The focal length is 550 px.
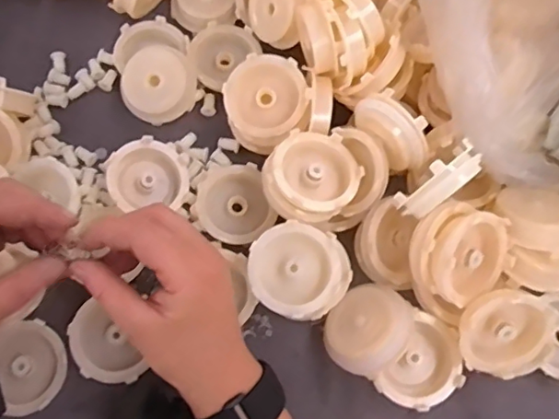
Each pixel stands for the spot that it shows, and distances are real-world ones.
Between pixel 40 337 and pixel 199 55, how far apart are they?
24.2 centimetres

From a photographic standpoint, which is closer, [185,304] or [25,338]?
[185,304]

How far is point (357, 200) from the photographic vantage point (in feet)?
1.23

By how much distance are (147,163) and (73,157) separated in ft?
0.20

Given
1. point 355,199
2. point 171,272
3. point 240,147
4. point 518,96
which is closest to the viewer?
point 171,272

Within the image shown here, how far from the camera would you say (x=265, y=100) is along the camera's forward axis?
40.0cm

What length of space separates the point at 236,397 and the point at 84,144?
22.7 centimetres

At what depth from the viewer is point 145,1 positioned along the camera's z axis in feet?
1.42

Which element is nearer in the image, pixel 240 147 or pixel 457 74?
pixel 457 74

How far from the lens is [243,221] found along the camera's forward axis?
40.4 centimetres

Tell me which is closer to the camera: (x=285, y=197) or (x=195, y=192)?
(x=285, y=197)

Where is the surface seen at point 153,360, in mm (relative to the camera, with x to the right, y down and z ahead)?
(-66, 79, 286)

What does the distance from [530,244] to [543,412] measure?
0.12 metres

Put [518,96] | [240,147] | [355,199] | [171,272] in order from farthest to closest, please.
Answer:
[240,147]
[355,199]
[518,96]
[171,272]

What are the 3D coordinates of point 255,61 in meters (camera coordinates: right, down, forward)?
(-0.017, -0.105, 0.389)

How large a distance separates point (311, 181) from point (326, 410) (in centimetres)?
15.3

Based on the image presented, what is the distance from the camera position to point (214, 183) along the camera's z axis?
1.305ft

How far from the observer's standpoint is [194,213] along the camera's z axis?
39.6cm

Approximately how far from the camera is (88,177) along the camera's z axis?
0.40 meters

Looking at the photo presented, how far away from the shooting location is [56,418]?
13.68 inches

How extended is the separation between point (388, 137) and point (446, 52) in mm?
63

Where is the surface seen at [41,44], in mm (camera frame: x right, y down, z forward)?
(-196, -136, 439)

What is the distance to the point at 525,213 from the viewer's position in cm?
37.1
